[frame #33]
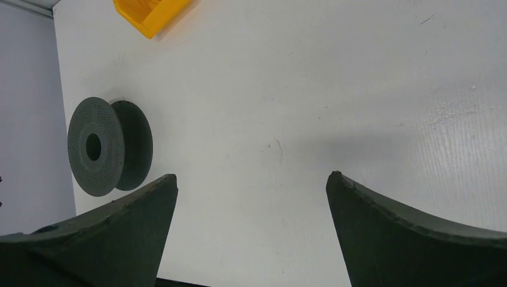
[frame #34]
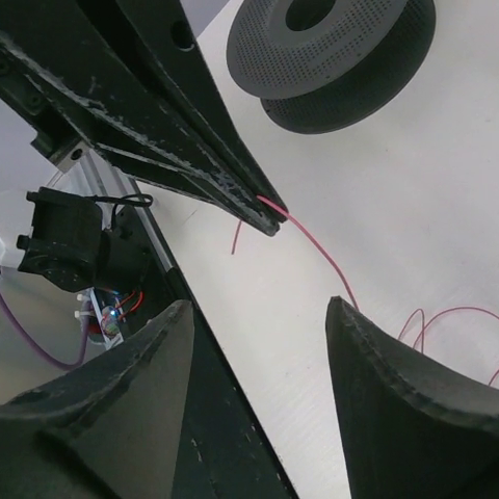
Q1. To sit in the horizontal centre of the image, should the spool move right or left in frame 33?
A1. right

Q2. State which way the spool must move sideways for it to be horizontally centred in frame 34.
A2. left

